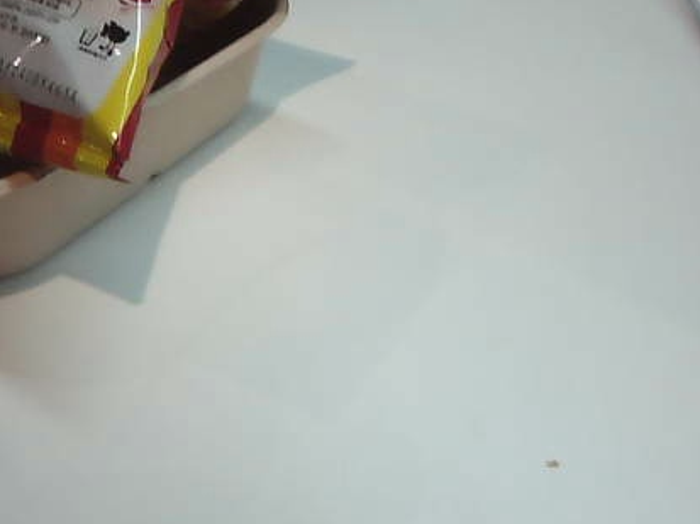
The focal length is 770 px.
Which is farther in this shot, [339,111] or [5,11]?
[339,111]

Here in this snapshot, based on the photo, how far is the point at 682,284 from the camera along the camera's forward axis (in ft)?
0.896

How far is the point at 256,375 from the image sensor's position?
23.1cm

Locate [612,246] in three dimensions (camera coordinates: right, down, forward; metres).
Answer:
(0.096, -0.006, 0.285)

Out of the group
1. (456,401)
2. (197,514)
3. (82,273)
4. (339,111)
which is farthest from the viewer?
(339,111)

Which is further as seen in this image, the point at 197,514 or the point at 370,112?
the point at 370,112

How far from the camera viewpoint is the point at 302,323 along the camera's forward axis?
24.7 cm

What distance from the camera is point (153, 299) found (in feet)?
0.821

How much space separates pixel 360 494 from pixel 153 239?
11.9 cm

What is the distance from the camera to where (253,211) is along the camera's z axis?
0.938 ft

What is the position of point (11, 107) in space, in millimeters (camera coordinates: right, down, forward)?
(-91, -42, 206)

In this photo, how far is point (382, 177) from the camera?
1.007 ft

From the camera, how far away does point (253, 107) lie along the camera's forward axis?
0.337 m

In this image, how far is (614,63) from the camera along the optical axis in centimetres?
38.6

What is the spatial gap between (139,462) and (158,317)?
0.052 metres

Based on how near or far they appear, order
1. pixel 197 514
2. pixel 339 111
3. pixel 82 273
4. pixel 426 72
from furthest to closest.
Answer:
pixel 426 72 → pixel 339 111 → pixel 82 273 → pixel 197 514

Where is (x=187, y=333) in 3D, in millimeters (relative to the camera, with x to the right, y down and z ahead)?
(-51, 22, 241)

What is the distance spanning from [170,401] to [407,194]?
0.126 m

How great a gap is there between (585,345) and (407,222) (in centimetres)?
7.8

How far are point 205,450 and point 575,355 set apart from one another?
118 mm

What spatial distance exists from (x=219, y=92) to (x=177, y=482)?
0.149 metres

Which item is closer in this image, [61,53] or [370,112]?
[61,53]

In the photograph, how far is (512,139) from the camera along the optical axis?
13.03 inches
